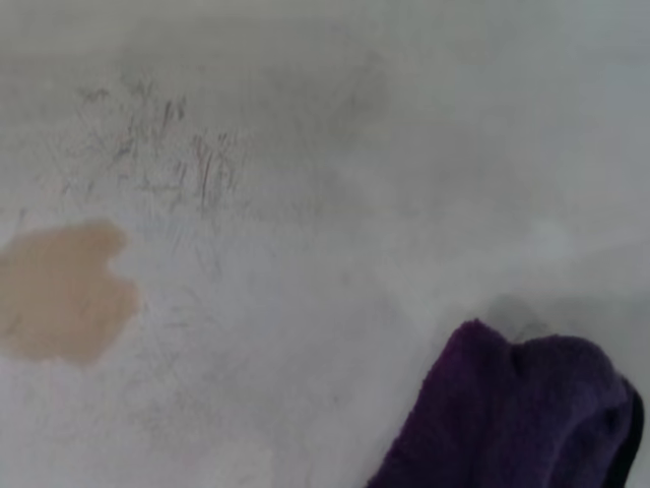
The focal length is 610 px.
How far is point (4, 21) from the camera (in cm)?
26.1
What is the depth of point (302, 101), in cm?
25.6
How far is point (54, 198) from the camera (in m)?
0.236
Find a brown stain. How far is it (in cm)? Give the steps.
Location: (62, 291)
Opposite edges: (70, 225), (70, 362)
Apparent size = 362 - 225 = 137 px
Real size ≈ 5.1 cm
Distance = focal length * real size / apparent size = 610 * 5.1 / 137 = 22.7 cm
